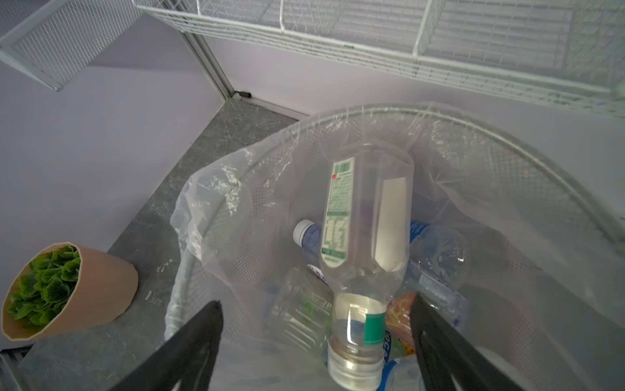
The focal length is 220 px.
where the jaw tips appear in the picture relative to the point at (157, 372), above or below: above
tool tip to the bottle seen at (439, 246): 0.177 m
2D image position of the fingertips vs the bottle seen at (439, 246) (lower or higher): lower
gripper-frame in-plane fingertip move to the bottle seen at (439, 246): right 0.126 m, then down 0.060 m
